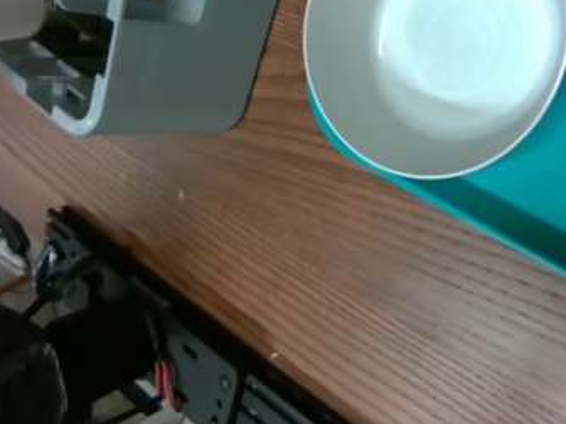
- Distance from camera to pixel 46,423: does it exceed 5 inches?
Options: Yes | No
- No
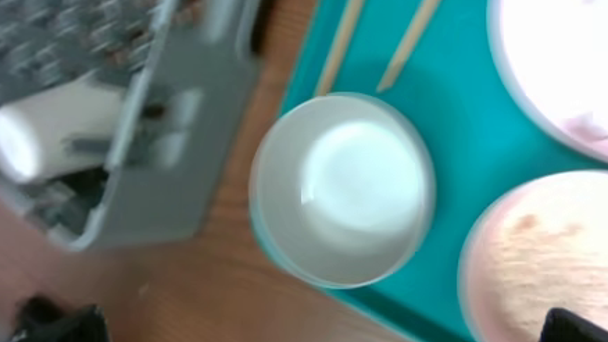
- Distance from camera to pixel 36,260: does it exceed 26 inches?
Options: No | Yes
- No
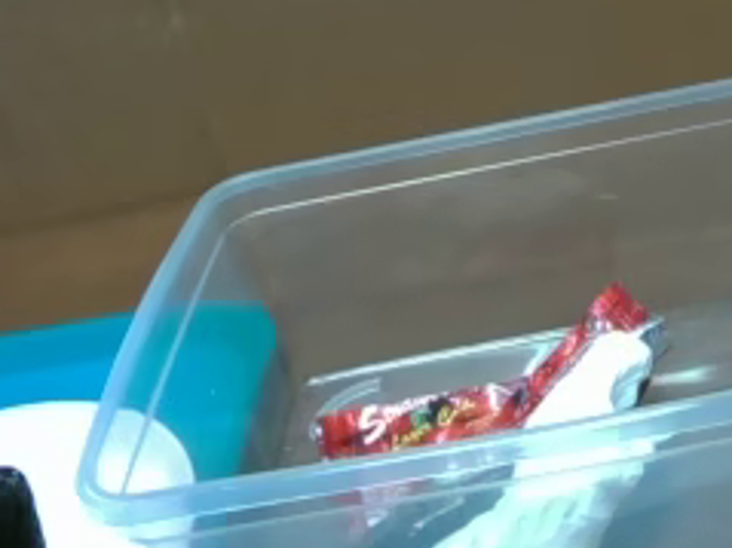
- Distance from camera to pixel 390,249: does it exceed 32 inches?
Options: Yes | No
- No
